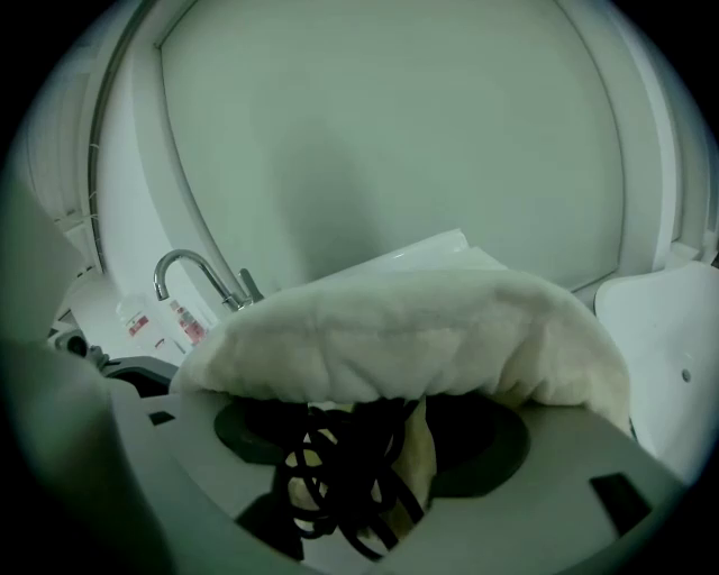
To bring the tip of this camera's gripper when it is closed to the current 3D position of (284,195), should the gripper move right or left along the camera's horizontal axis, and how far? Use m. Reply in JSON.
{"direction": "left", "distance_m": 0.201}

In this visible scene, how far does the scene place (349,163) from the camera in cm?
34.7

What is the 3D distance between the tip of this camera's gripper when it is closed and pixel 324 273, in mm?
418

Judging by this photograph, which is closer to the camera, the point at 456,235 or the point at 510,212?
the point at 456,235

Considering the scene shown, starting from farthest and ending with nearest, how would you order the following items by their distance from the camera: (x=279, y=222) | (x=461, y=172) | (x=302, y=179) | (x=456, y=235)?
(x=279, y=222) > (x=302, y=179) > (x=461, y=172) > (x=456, y=235)

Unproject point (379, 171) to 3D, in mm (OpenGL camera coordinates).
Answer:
(42, 265, -347)

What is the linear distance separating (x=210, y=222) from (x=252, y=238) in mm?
223

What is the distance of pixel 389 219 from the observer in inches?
15.64

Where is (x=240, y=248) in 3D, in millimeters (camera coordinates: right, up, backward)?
(-423, 132, -520)

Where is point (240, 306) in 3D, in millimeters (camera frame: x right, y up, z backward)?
(-286, -48, -354)

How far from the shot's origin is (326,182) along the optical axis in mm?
378

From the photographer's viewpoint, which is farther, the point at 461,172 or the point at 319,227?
the point at 319,227

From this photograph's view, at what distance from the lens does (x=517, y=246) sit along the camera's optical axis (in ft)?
1.172

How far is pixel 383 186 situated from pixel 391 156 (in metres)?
0.073

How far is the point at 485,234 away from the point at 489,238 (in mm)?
16

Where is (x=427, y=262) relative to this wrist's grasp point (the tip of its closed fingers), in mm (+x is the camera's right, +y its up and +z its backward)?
(120, 94, -169)

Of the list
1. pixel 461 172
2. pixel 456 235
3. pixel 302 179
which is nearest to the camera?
pixel 456 235

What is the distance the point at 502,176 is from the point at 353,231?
400 millimetres

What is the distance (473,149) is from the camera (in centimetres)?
28.0

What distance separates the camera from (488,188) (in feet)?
1.026

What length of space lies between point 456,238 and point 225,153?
2.249 feet

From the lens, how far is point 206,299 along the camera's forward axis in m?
0.479

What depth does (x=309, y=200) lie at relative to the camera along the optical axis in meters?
0.406

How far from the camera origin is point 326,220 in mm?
425

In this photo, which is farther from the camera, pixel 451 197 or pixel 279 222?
pixel 279 222

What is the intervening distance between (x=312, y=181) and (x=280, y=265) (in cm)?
28.0
